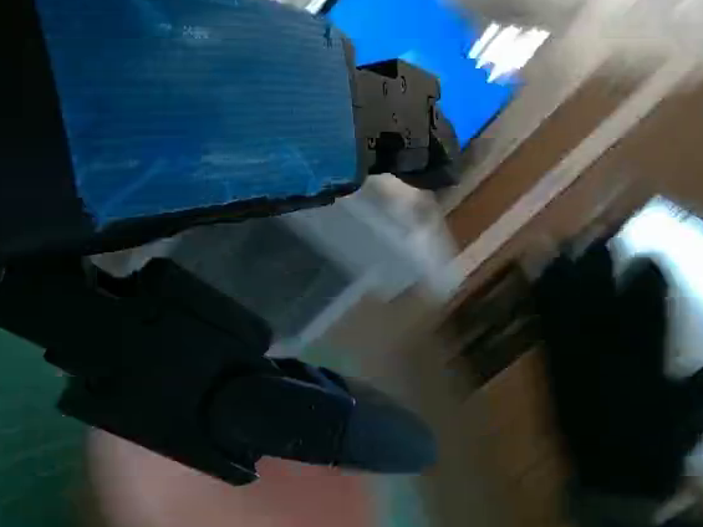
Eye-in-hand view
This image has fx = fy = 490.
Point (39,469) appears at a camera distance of 30cm.
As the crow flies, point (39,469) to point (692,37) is 348cm.
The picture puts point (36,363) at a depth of 35cm.
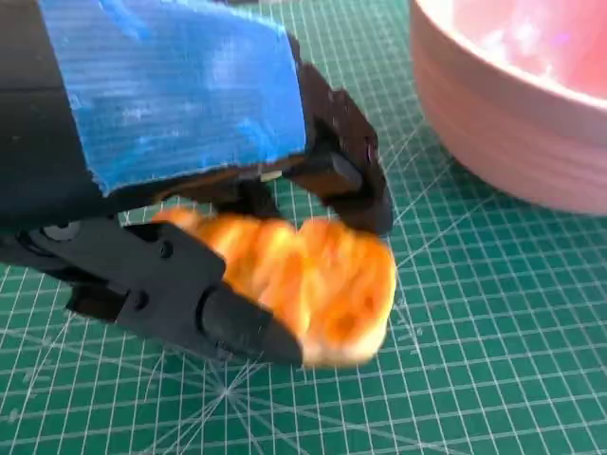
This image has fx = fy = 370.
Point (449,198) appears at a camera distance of 21cm.
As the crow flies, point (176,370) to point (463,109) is 17cm.
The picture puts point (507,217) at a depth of 21cm.
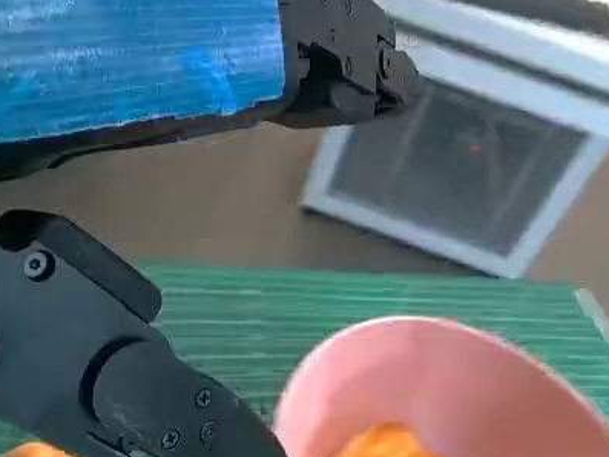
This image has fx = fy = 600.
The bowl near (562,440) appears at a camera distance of 35cm.
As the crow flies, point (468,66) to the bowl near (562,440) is 82cm.
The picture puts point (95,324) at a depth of 9cm.
